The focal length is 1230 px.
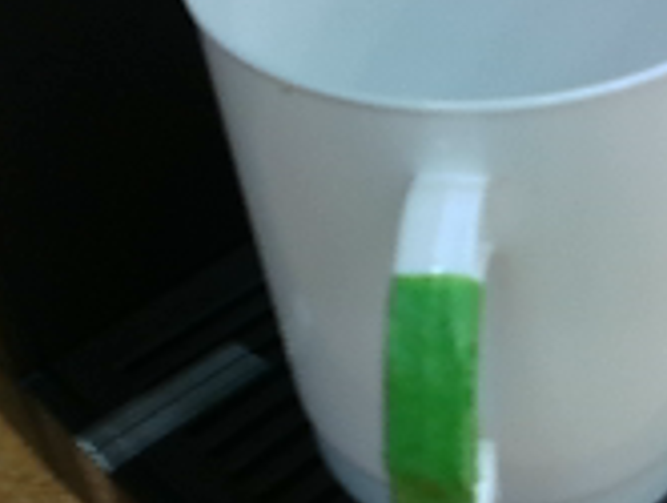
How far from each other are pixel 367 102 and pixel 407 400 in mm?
31

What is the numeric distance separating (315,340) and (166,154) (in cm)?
6.1

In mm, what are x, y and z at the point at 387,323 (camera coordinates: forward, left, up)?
(113, -5, -7)

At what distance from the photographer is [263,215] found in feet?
0.500

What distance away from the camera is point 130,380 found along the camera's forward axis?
213mm

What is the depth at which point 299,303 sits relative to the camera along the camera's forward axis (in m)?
0.159

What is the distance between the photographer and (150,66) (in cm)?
19.9

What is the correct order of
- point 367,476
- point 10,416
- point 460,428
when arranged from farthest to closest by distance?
point 10,416, point 367,476, point 460,428

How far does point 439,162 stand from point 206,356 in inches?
3.90

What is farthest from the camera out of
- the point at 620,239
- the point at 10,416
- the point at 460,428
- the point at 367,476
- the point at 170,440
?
the point at 10,416

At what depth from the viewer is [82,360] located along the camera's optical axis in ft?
0.712

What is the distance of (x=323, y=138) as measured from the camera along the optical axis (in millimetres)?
131

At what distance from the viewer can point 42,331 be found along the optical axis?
0.697 feet

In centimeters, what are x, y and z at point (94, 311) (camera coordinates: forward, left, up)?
(21.7, 4.1, -1.0)

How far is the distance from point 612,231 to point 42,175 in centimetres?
9.9

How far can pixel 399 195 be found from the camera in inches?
5.14

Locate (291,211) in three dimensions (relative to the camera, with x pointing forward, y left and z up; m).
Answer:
(0.144, 0.005, 0.005)

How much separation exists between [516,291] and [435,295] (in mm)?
29

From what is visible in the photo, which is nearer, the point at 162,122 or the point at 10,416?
the point at 162,122

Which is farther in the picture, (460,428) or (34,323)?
(34,323)

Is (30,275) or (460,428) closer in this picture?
(460,428)

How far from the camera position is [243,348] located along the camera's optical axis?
21.6 centimetres

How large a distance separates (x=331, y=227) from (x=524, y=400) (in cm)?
3.4
